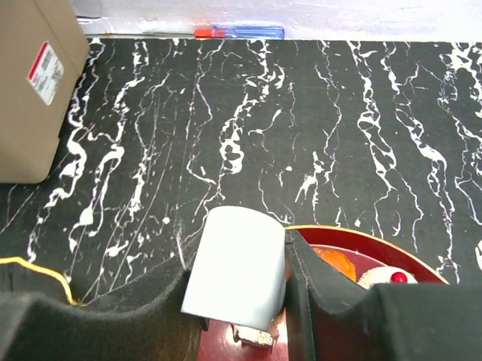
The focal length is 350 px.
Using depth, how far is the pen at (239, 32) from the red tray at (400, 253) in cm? 34.5cm
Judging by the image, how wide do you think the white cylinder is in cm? 2.9cm
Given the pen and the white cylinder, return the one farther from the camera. the pen
